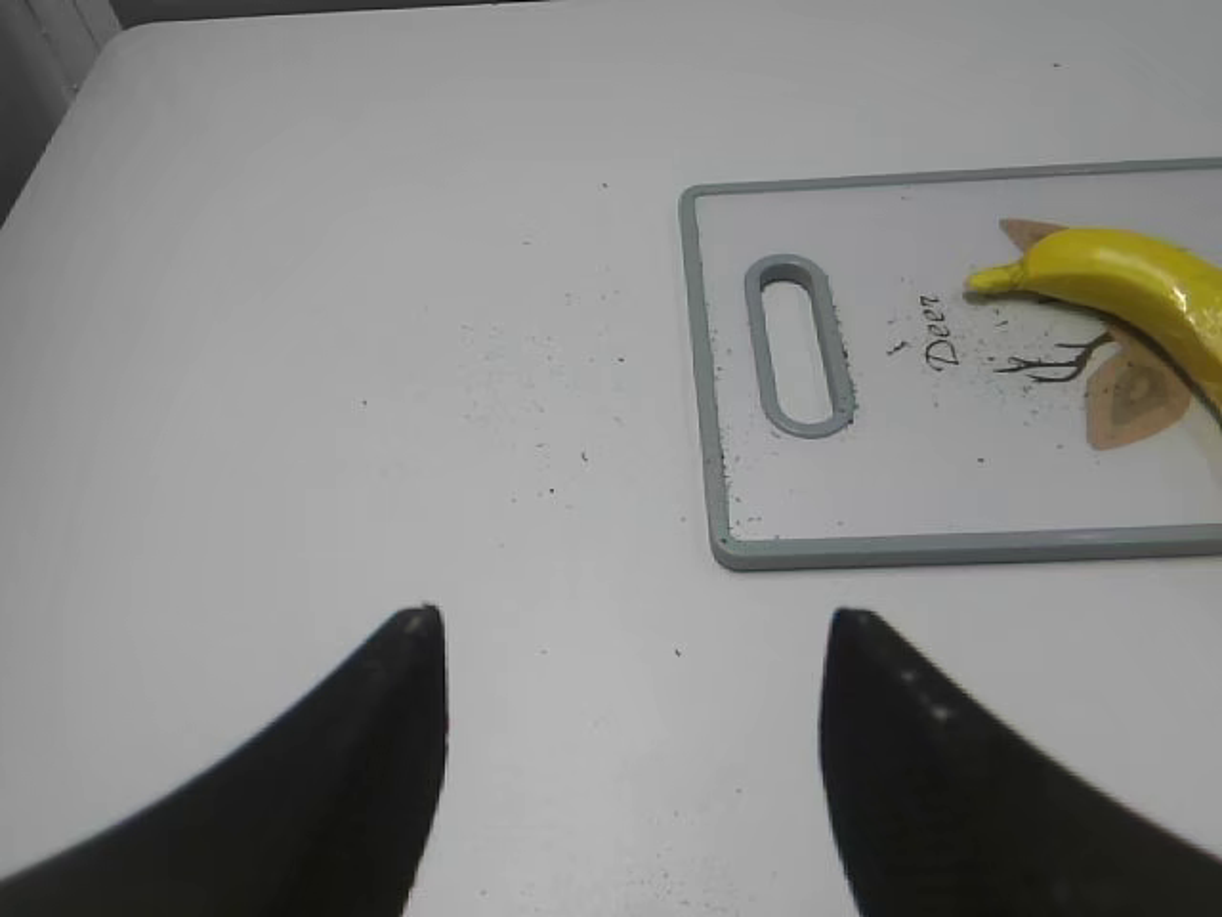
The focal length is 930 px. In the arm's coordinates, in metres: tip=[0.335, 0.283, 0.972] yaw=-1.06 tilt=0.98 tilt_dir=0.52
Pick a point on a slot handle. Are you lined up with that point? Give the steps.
Slot handle: at (799, 342)
Going straight down, the gripper lands: below the image
Gap right in the image: about 0.079 m
Gap up in the image: about 0.239 m
Image right, in the arm's axes = (cos(yaw), sin(yaw)) = (cos(-1.06), sin(-1.06)) = (0.489, -0.872)
Image up, in the arm's axes = (-sin(yaw), cos(yaw)) = (0.872, 0.489)
Move = gap right * image right + gap up * image up = 0.079 * (0.489, -0.872) + 0.239 * (0.872, 0.489) = (0.247, 0.048) m
Goal = tip + move = (0.335, 0.283) + (0.247, 0.048) = (0.582, 0.331) m
Length of the move = sqrt(0.247^2 + 0.048^2) = 0.252 m
Lined up (within 0.02 m)? 0.252 >= 0.02, so no
